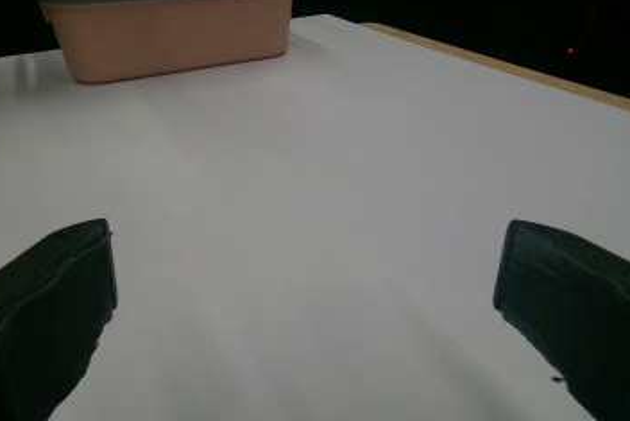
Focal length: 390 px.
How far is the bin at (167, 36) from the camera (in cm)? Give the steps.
Actual span ≈ 23.9 cm
Opposite edges: (58, 37), (287, 37)
Span in the image = 287 - 58 = 229 px
Distance from the camera = focal length · actual span / span in the image = 390 · 23.9 / 229 = 40.7 cm
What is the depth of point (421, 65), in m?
0.435
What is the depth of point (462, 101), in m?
0.353
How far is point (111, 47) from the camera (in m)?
0.375
